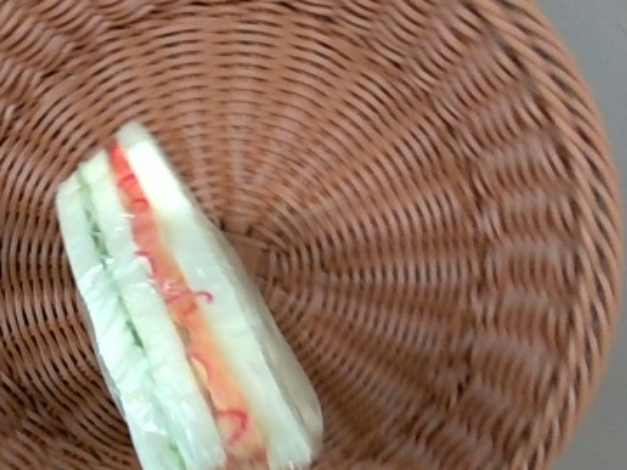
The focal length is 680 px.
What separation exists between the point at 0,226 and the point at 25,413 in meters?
0.09

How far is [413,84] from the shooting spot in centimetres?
28.9

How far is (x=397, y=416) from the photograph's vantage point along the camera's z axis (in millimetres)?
307

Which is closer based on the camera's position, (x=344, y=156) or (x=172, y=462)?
(x=172, y=462)

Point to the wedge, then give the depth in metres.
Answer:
(187, 353), 0.207 metres

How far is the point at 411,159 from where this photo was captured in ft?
0.96

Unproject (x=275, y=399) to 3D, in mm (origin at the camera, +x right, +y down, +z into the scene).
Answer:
(-12, 49, 201)

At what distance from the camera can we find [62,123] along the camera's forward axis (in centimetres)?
27.7

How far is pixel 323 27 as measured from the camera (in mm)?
283

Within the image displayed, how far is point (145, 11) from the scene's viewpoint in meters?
0.27

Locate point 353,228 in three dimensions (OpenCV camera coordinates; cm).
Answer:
(1.6, -0.3, 29.5)

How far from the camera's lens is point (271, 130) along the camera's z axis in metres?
0.29

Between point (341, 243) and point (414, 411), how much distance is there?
0.271ft

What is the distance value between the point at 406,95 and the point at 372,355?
0.11m

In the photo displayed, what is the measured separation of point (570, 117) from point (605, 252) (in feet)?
0.17

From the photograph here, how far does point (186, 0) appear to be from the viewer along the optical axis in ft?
0.90

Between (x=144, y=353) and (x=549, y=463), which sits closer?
(x=144, y=353)

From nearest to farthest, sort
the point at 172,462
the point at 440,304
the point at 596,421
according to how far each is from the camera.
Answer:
the point at 172,462 < the point at 440,304 < the point at 596,421
